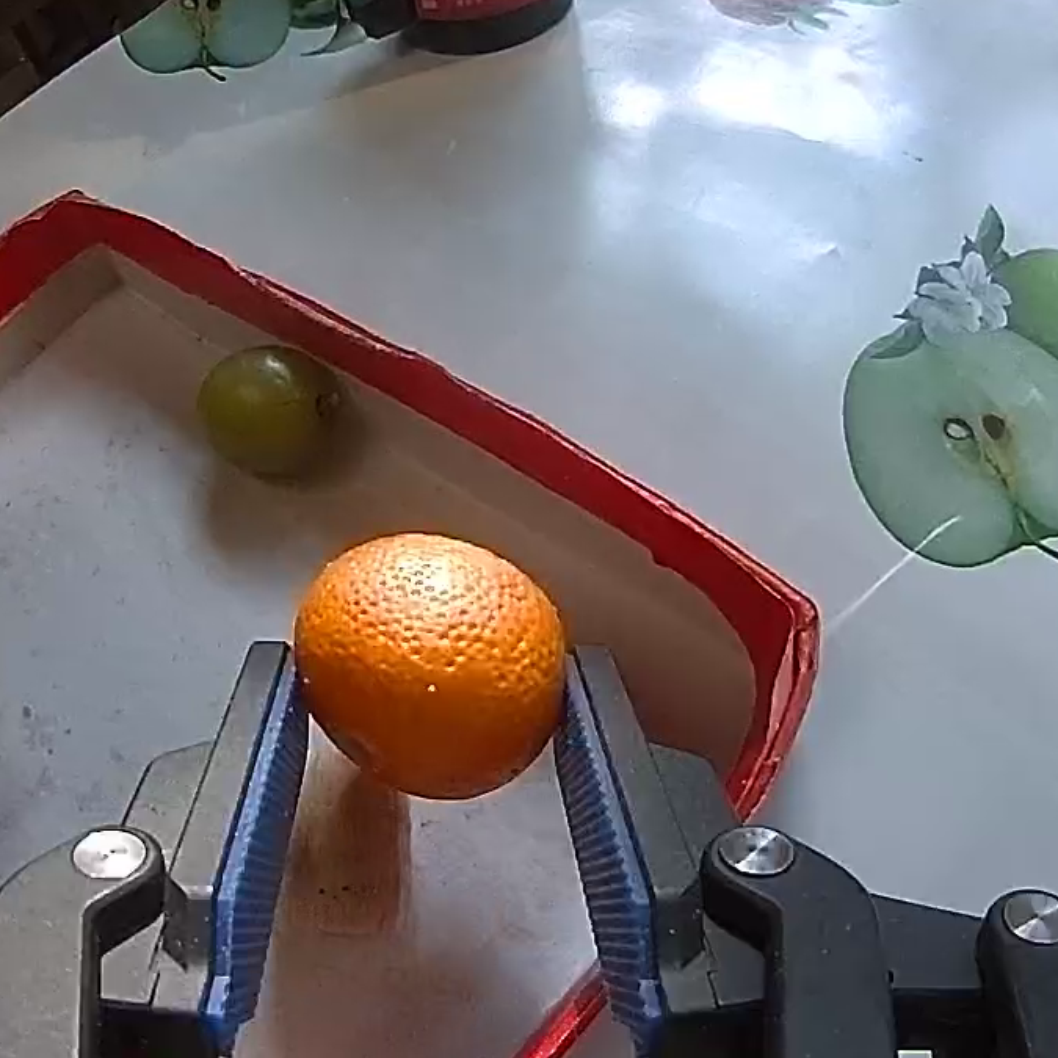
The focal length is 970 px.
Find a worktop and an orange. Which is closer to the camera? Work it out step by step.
Worktop: pixel (996, 724), depth ≈ 13.3 cm
Orange: pixel (431, 665), depth ≈ 10.1 cm
Compare the depths: 10.1 < 13.3
Closer: orange
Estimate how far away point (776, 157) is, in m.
0.220
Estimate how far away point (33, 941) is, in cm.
6.2
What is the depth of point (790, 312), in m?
0.192
